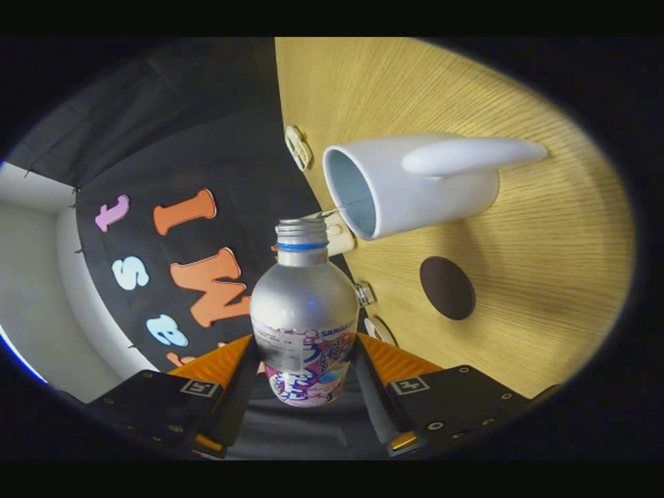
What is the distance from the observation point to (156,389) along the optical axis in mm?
50

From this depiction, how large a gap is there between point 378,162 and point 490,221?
106 mm

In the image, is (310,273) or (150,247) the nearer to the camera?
(310,273)

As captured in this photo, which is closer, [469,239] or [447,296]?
[469,239]

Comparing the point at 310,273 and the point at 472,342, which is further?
the point at 472,342

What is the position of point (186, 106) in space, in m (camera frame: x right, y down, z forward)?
(-0.542, -0.675, 0.585)

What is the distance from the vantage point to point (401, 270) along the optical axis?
347mm

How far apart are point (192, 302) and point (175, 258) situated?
0.741 feet

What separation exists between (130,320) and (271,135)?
1184mm

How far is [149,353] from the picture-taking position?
778mm

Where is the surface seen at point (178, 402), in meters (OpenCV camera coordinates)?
(-0.052, 0.063, 0.047)

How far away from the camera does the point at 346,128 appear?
0.27 m

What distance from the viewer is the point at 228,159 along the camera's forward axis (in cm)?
71.7

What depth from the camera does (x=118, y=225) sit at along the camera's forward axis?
647mm

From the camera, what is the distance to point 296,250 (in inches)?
4.30

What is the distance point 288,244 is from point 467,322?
8.73 inches

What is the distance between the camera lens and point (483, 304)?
17.5 centimetres

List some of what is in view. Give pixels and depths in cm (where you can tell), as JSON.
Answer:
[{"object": "wooden table", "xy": [541, 277]}, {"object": "round dark brown coaster", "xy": [447, 288], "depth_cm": 23.1}, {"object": "pale wall", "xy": [30, 270]}, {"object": "white cup", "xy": [402, 183], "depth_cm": 9.8}, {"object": "silver bottle", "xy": [304, 303], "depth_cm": 10.2}]
